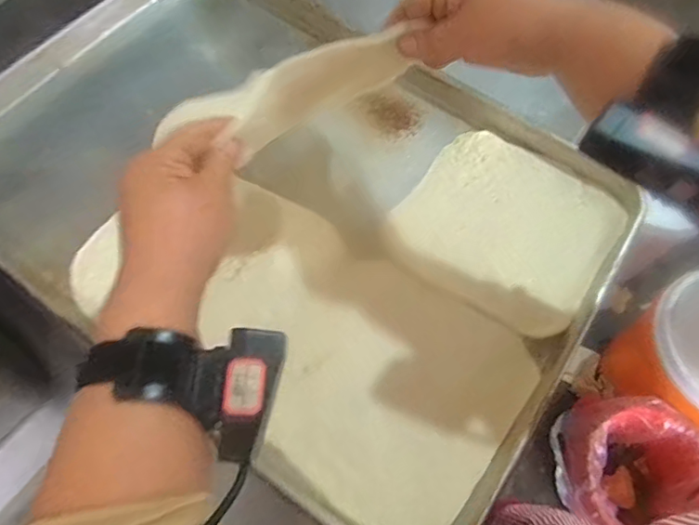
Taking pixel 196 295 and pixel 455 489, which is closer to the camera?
pixel 196 295

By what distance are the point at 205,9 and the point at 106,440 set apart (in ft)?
1.728

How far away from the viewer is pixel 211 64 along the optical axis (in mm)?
600

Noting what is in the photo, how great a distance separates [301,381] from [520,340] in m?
0.189

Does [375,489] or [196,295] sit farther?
[375,489]

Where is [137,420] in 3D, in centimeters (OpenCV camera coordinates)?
(-10.1, 7.6, 27.1)

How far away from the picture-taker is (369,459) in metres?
0.418

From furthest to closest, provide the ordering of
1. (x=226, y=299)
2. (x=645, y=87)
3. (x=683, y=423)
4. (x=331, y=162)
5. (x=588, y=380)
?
1. (x=588, y=380)
2. (x=683, y=423)
3. (x=331, y=162)
4. (x=226, y=299)
5. (x=645, y=87)

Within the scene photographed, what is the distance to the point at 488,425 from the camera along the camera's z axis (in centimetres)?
42.4

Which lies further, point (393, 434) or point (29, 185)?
point (29, 185)

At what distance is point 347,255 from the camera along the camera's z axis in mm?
484

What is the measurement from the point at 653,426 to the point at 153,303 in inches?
42.39

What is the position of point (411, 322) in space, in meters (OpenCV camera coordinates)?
(0.056, 0.052, 0.460)

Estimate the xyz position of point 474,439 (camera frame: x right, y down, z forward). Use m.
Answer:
(0.101, 0.139, 0.419)

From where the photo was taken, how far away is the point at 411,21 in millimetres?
345

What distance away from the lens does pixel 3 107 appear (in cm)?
55.6

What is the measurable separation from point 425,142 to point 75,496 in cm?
42.1

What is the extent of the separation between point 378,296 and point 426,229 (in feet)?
0.271

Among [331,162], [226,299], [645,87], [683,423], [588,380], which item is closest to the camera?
[645,87]

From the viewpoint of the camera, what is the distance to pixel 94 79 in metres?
0.590

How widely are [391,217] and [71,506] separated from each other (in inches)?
13.14

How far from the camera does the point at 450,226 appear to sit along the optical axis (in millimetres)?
500

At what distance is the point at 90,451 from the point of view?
0.256 metres
